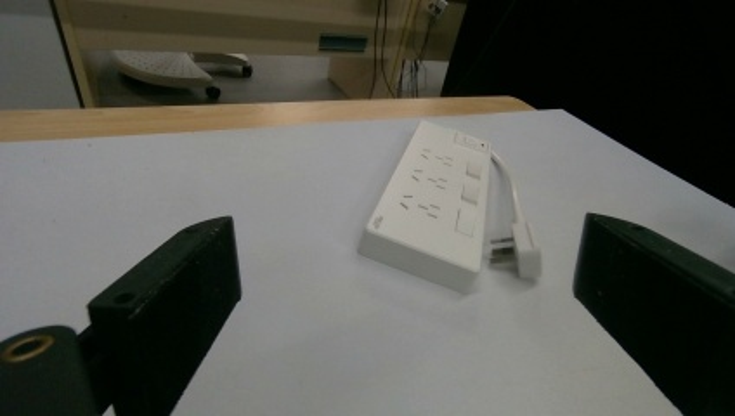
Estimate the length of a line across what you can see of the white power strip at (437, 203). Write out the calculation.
Real size ≈ 8.3 cm
Opposite edges: (388, 185), (484, 221)
Size in the image = √((484 - 388)² + (221 - 185)²) = 103 px
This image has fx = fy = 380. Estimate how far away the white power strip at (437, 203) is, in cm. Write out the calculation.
Depth = focal length × real size / size in the image = 380 × 8.3 / 103 = 30.6 cm
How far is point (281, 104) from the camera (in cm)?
48.7
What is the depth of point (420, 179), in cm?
33.0
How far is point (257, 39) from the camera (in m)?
1.354
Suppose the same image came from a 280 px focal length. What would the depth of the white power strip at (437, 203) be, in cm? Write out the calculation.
Depth = focal length × real size / size in the image = 280 × 8.3 / 103 = 22.6 cm
